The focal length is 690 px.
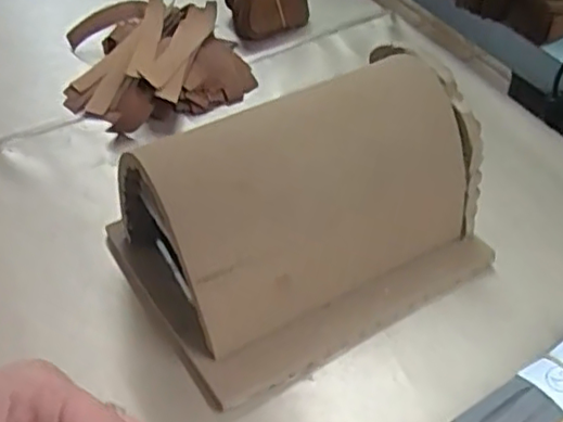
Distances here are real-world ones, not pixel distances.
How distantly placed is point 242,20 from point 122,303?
0.32 meters

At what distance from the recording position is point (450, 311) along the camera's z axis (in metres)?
0.43

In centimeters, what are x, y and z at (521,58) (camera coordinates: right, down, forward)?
(21.0, -13.4, 60.2)

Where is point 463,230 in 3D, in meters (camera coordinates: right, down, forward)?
(0.119, 0.013, 0.450)

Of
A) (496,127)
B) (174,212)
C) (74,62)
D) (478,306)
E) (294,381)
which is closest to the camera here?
(174,212)

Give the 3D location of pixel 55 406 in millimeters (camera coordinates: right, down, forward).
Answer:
(-85, 73, 263)

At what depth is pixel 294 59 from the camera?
61.2 centimetres

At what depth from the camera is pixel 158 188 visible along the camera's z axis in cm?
35.7

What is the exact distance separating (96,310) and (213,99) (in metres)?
0.20

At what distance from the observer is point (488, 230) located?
0.47m

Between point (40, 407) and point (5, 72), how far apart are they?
1.395 feet

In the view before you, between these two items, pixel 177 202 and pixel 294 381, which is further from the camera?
pixel 294 381

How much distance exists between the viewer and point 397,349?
1.355 ft

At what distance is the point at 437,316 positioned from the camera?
0.43 meters

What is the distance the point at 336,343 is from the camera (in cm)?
41.4

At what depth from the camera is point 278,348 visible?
402 mm

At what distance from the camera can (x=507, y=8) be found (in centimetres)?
56.2

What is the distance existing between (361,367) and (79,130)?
0.29 metres

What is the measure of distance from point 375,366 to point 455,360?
50 millimetres

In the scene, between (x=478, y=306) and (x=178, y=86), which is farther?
(x=178, y=86)

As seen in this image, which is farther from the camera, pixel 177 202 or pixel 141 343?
pixel 141 343

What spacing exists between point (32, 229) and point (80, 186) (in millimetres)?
47

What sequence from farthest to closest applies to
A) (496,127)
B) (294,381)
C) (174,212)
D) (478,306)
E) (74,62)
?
(74,62)
(496,127)
(478,306)
(294,381)
(174,212)
